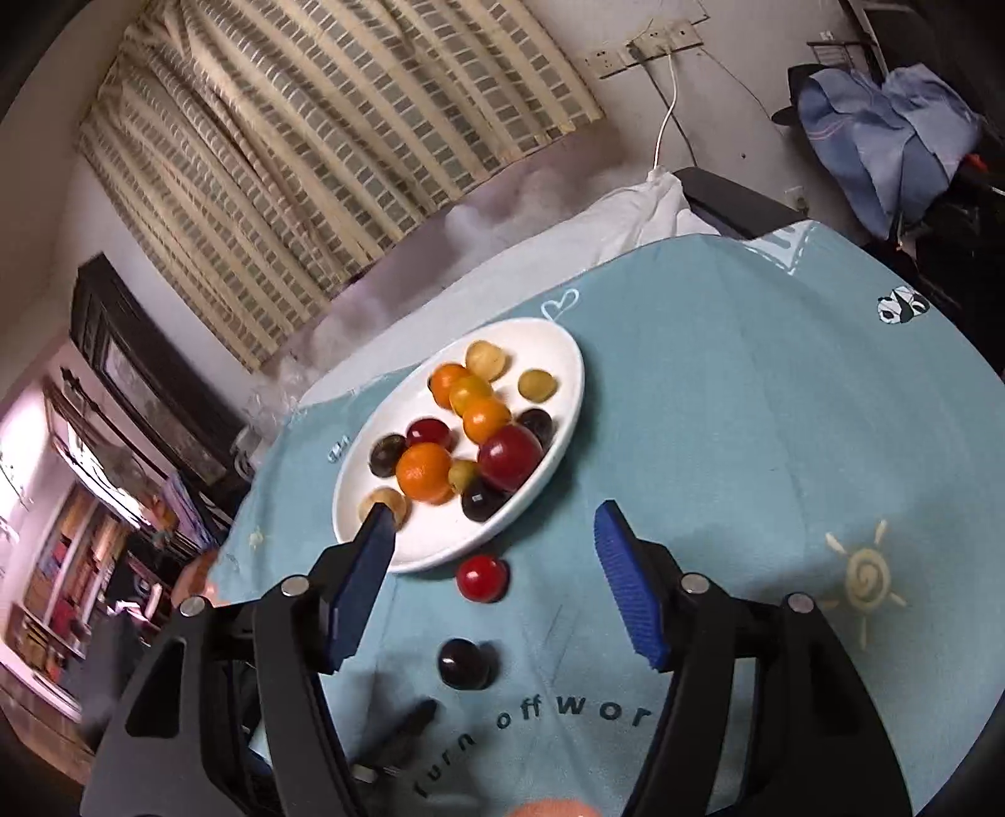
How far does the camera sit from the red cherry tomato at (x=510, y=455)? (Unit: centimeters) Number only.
22.2
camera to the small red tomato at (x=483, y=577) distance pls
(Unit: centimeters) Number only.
20.6
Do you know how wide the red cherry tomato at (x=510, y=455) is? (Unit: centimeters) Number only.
3.8
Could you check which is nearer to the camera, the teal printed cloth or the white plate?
teal printed cloth
